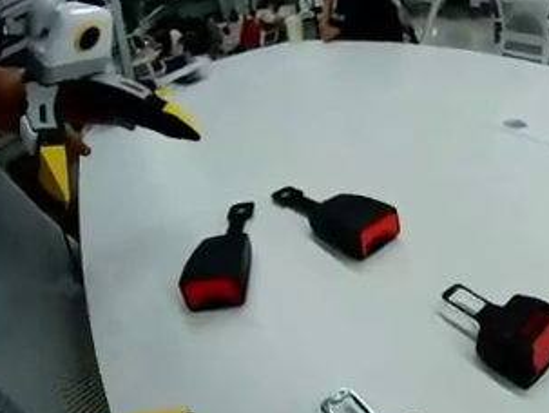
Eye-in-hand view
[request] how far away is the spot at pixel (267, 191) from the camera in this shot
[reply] About 18.2 inches from the camera.
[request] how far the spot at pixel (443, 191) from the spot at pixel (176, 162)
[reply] My estimate is 17.2 inches.
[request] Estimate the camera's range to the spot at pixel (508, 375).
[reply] I'd estimate 6.9 inches.
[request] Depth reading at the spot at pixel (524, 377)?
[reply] About 6.5 inches.
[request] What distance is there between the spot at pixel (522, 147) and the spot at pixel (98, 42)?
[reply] Estimated: 20.6 inches.
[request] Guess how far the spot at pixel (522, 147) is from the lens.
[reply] Its depth is about 17.5 inches.
